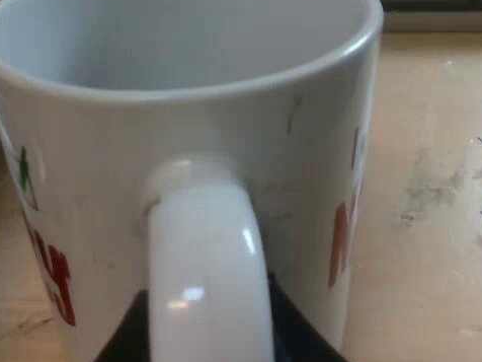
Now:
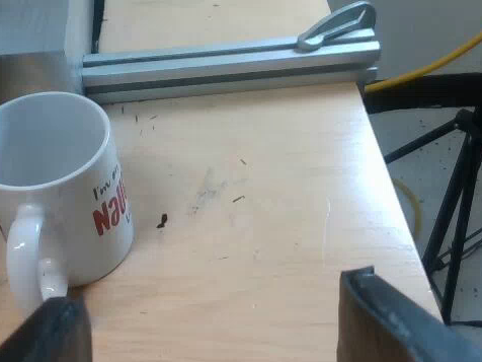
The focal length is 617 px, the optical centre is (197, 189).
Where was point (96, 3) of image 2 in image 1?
out of view
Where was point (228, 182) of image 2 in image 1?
[463, 175]
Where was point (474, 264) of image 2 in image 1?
out of view
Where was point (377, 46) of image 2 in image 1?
out of view
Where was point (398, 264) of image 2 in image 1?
out of view
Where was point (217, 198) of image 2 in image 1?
[447, 203]
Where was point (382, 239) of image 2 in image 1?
out of view
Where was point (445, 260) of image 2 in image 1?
out of view
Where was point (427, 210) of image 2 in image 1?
out of view
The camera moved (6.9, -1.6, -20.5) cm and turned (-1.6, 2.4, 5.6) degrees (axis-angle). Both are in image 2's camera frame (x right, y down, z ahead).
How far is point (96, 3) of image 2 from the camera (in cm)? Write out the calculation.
Match in image 1: out of view, so can't triangulate
Depth ≈ 61.4 cm
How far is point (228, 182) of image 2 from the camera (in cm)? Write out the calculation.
Match in image 1: (463, 175)
Lens distortion: small
With the camera's turn undone = (463, 175) rotated by (1.6, -2.4, -5.6) degrees = (430, 134)
Disparity in x = 430 - 228 = 202 px
Pixels from centre = 430 - 197 = 233 px
Depth = (focal length × move right - pixels from centre × move ahead) / disparity = (617 × 6.9 - 233 × (-20.5)) / 202 = (4257.3 - (-4776.5)) / 202 = 9033.8 / 202 = 44.7 cm
